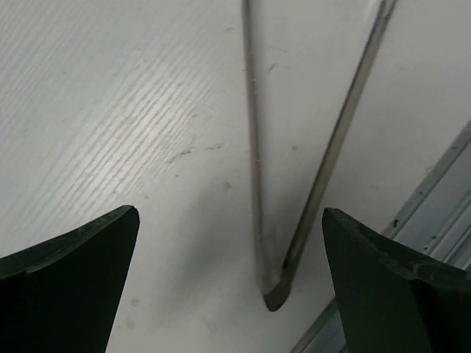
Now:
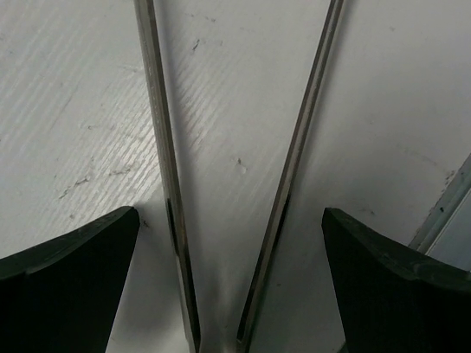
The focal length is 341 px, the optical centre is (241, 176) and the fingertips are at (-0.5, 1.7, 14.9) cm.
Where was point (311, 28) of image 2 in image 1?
[349, 63]
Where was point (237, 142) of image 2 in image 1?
[294, 135]
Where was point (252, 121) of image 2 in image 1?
[304, 122]
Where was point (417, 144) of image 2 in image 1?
[410, 146]
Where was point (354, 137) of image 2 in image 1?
[370, 138]
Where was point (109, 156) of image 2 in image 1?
[206, 136]
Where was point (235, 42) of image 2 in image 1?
[298, 68]
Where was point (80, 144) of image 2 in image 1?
[186, 127]
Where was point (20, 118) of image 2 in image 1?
[145, 105]
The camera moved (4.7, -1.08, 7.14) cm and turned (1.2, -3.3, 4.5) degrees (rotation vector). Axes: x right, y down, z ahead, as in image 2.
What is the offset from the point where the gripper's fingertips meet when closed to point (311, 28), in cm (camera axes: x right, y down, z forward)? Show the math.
Same point in image 1: (349, 63)
Lens distortion: small
Corrected for the turn = (349, 63) rotated by (-1.2, 3.3, -4.5) degrees = (361, 60)
Parallax in x = 361 - 311 = 50 px
Pixels from centre = 361 - 241 = 120 px
Depth = (focal length · move right - pixels from centre · move ahead) / parallax = (341 · 4.7 - 120 · 7.14) / 50 = (1602.7 - 856.8) / 50 = 745.9 / 50 = 14.9 cm
Right of the camera = (x - centre x) · depth / focal length = (311 - 241) · 14.9 / 341 = 3.1 cm
Down from the camera = (y - centre y) · depth / focal length = (28 - 176) · 14.9 / 341 = -6.5 cm
From the fingertips = (right, down, depth) - fingertips = (3.1, -6.5, 14.9) - (-0.5, 1.7, 14.9) = (3.6, -8.2, 0.0) cm
Is that point where the fingertips would close? no
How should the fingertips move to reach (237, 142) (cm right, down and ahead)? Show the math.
Same point in image 1: (294, 135)
Lens distortion: small
Corrected for the turn = (294, 135) rotated by (-1.2, 3.3, -4.5) degrees = (311, 137)
Parallax in x = 311 - 237 = 74 px
Pixels from centre = 311 - 241 = 70 px
Depth = (focal length · move right - pixels from centre · move ahead) / parallax = (341 · 4.7 - 70 · 7.14) / 74 = (1602.7 - 499.8) / 74 = 1102.9 / 74 = 14.9 cm
Right of the camera = (x - centre x) · depth / focal length = (237 - 241) · 14.9 / 341 = -0.2 cm
Down from the camera = (y - centre y) · depth / focal length = (142 - 176) · 14.9 / 341 = -1.5 cm
From the fingertips = (right, down, depth) - fingertips = (-0.2, -1.5, 14.9) - (-0.5, 1.7, 14.9) = (0.3, -3.2, 0.0) cm
Is that point where the fingertips would close? no
